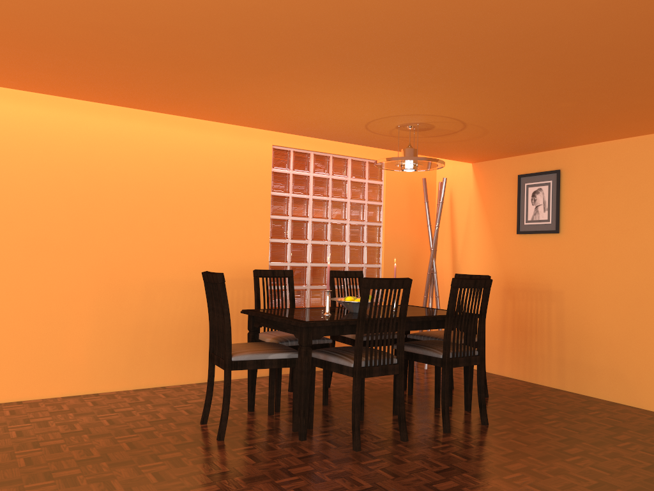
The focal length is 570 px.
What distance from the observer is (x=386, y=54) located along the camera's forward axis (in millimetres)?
2284

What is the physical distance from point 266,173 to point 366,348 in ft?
6.32

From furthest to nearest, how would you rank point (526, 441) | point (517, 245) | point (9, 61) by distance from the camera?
1. point (517, 245)
2. point (526, 441)
3. point (9, 61)

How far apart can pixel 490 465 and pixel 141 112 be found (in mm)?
2925

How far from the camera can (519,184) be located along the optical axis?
4.33 meters

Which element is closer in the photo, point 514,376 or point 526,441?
point 526,441

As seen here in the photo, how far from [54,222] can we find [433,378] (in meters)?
2.82

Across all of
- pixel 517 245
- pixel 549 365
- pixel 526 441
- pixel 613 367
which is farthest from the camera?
pixel 517 245

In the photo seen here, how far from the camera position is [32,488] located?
2.11 m

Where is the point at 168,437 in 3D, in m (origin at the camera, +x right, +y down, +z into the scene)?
(-0.77, 0.93, 2.73)

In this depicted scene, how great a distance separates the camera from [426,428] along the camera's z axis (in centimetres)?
299

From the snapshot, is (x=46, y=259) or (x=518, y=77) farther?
(x=46, y=259)

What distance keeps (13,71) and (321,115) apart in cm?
158

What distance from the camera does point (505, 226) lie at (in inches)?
176

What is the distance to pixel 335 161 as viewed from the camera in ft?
14.9

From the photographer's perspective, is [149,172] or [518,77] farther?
[149,172]

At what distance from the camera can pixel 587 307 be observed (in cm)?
386

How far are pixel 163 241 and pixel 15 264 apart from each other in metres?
0.87

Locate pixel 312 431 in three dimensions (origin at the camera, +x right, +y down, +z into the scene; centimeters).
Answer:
(-7, 95, 289)

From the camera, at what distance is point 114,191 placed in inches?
142

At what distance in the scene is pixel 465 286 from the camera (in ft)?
9.73

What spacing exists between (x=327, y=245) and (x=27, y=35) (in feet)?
8.91

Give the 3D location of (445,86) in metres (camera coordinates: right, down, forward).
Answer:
(0.56, -0.75, 2.69)
